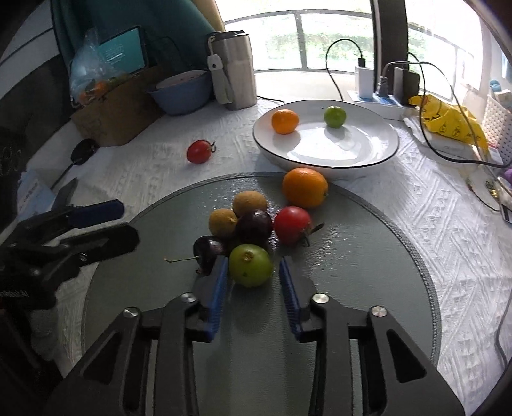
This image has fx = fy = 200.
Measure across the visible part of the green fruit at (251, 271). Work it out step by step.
Actual size ≈ 2.7 cm
Edge pixels: (251, 244), (251, 287)
Size in pixels = 287 - 244 = 43 px
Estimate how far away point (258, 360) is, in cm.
9.5
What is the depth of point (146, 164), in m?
0.28
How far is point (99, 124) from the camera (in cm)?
32.9
